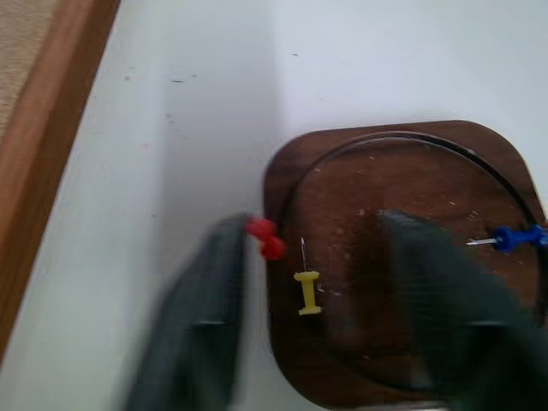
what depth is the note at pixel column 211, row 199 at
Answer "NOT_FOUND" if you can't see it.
NOT_FOUND

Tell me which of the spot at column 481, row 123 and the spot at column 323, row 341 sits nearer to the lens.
The spot at column 323, row 341.

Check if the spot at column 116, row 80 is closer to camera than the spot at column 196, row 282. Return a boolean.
False

